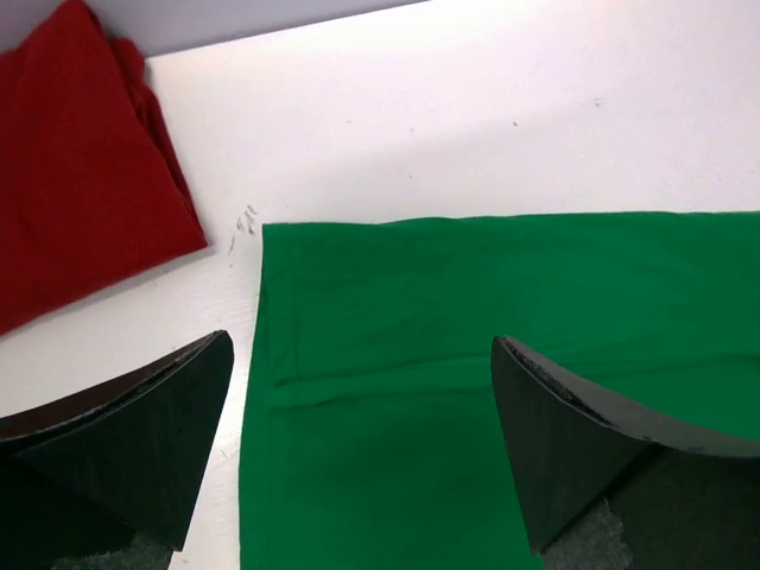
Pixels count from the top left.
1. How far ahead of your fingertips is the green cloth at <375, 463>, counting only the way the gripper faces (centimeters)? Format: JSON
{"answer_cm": 3.1}
